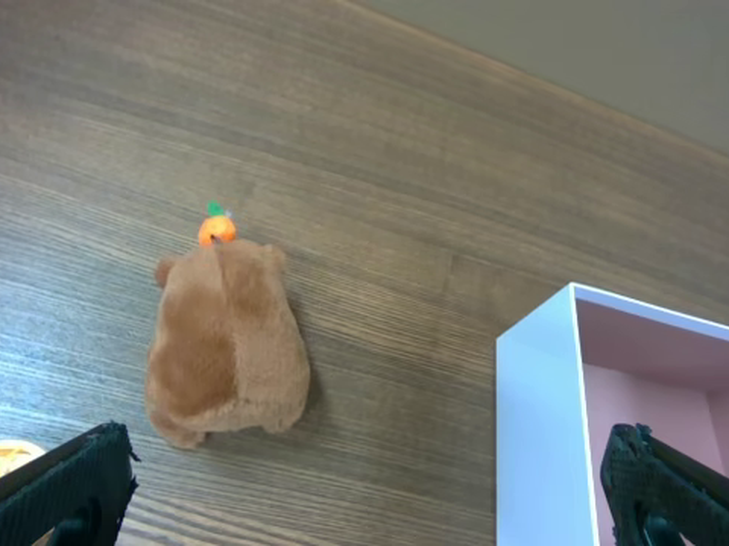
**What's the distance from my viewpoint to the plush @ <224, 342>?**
0.219 metres

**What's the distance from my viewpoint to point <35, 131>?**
0.348 metres

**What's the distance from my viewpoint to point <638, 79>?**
0.529 metres

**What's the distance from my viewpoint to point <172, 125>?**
0.382 metres

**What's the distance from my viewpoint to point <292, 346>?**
0.238 metres

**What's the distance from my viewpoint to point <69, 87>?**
0.375 metres

